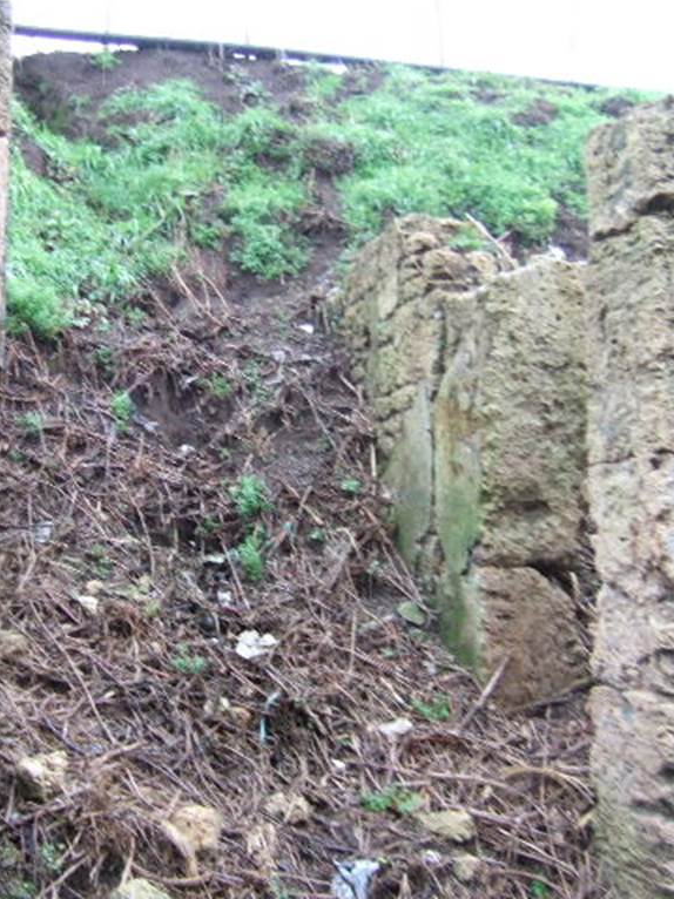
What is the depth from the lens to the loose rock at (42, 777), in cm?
339.8
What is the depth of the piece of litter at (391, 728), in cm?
422.3
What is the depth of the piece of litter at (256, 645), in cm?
456.6
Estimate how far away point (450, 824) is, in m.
3.678
